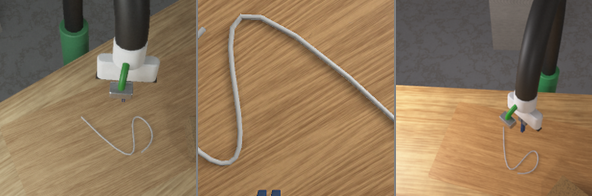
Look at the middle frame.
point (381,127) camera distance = 21.1 centimetres
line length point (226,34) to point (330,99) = 8.7 centimetres
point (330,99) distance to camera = 21.1 centimetres
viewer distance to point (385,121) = 21.1 centimetres
